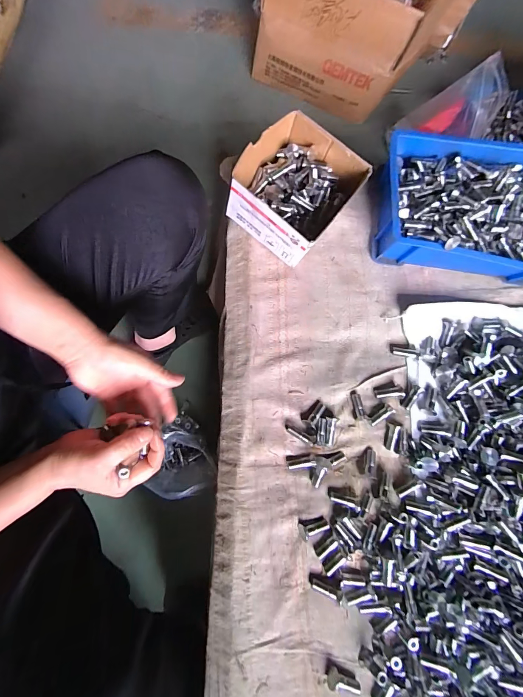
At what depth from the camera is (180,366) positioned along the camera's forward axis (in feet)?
2.404

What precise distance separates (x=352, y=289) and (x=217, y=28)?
102.4 centimetres

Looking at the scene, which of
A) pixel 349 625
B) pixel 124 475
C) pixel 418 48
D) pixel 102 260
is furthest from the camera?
pixel 418 48

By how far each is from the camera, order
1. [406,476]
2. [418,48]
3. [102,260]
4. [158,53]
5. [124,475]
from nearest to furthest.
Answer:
1. [124,475]
2. [102,260]
3. [406,476]
4. [418,48]
5. [158,53]

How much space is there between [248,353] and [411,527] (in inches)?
11.42

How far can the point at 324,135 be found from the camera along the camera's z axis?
1.428ft

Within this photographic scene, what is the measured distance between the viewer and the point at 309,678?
0.402 meters

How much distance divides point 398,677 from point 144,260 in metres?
0.551

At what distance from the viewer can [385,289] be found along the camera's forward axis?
0.500 m

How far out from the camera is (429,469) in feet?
1.467

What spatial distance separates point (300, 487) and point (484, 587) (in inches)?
9.46

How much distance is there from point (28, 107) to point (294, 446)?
41.87 inches

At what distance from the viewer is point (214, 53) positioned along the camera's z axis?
36.75 inches

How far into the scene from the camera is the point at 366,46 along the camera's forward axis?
0.744 meters

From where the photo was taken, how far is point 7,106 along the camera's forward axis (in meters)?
0.766

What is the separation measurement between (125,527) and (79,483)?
418mm

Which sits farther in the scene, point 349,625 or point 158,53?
point 158,53

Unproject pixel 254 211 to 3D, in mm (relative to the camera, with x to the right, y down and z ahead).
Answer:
(-12, -179, 419)

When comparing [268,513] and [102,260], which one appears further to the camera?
[268,513]

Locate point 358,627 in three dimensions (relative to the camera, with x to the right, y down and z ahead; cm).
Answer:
(10.8, 31.9, 41.6)

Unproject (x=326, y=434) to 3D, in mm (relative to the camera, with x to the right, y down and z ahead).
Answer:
(79, 107, 440)

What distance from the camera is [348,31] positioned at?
727 millimetres

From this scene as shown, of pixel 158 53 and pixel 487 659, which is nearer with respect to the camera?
pixel 487 659
